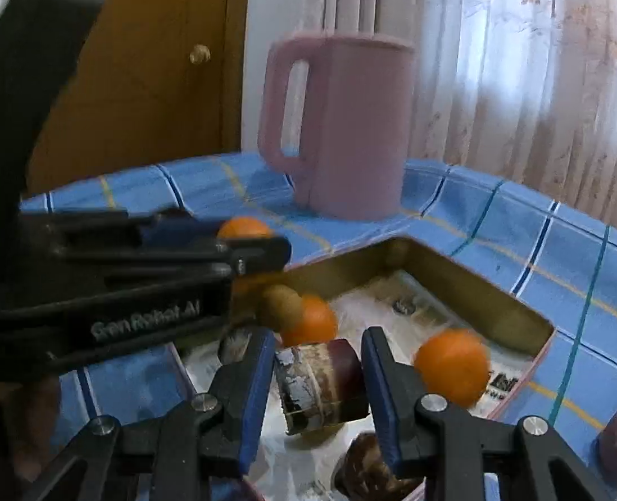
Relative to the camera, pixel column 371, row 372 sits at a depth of 0.096 meters.
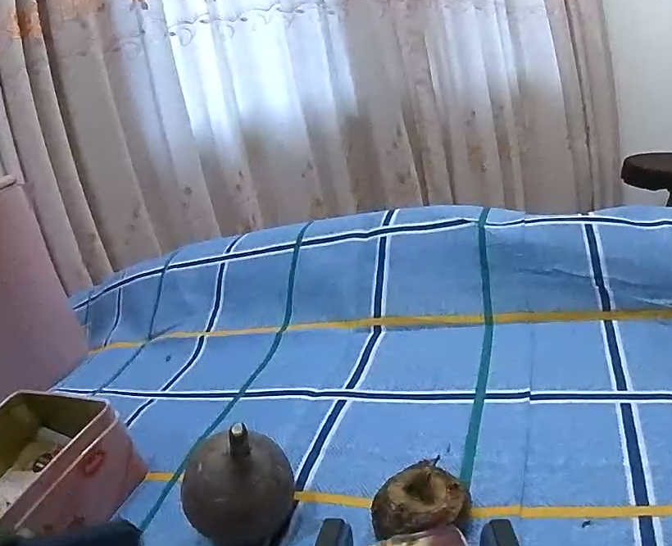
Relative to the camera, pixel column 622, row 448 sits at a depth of 0.183 meters.
